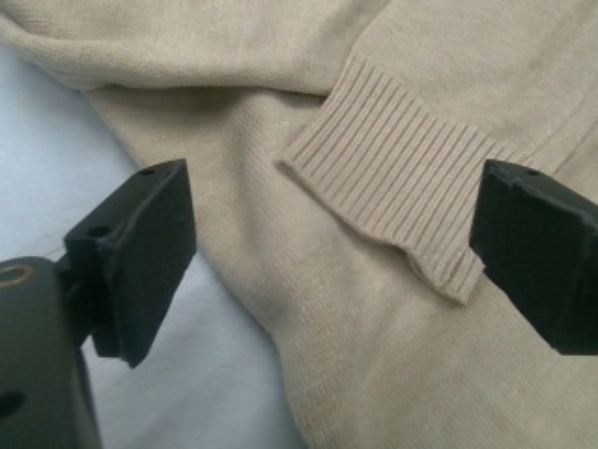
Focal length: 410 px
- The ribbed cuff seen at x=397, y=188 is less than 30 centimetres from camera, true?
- Yes.
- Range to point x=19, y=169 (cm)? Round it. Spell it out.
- Fourteen centimetres.
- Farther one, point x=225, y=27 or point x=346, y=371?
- Point x=225, y=27.
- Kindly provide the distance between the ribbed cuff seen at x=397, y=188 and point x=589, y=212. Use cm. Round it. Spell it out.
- Seven centimetres.
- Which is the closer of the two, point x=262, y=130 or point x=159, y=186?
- Point x=159, y=186.
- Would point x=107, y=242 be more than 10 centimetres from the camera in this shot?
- No.
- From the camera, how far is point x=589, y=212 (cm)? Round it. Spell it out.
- Seven centimetres.
